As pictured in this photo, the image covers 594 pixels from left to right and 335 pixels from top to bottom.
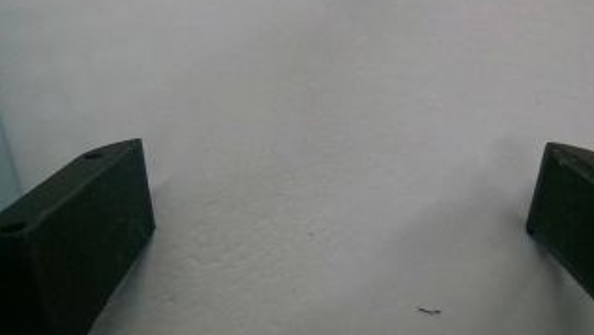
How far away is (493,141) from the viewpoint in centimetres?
10.6

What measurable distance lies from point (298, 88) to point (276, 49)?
0.051 feet

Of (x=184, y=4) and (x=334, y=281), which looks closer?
(x=334, y=281)

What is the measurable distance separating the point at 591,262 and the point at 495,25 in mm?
83

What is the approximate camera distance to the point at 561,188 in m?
0.076

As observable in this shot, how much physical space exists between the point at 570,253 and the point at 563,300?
0.070 ft

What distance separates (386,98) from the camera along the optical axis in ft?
0.369

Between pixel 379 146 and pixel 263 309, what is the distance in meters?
0.050

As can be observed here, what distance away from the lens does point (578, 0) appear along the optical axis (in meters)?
0.128

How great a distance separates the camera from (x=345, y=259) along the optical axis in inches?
3.70

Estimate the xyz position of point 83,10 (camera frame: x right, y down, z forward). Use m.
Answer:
(-0.066, -0.049, 0.128)

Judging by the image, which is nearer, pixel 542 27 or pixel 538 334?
pixel 538 334

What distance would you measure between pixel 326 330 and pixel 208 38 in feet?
0.288

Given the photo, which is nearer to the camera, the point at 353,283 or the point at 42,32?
the point at 353,283

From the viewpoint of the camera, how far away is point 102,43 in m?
0.122

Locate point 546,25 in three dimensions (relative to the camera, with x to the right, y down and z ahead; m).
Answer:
(0.078, -0.045, 0.123)

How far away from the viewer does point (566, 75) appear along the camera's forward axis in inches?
4.54

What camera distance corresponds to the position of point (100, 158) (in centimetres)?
8.0

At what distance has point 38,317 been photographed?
59 millimetres

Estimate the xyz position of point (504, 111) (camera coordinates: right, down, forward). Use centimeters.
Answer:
(5.8, -1.6, 11.0)

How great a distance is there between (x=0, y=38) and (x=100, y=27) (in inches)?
1.13
